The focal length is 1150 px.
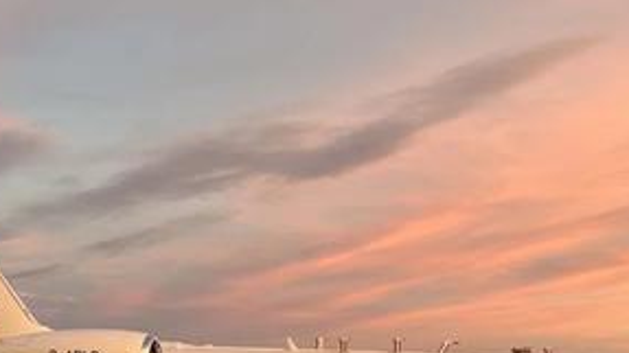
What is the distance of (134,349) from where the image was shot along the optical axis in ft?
75.0

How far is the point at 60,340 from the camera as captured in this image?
22977 millimetres

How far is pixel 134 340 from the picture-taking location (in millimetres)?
22999

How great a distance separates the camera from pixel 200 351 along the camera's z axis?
78.8 ft

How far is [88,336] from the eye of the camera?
2303 cm
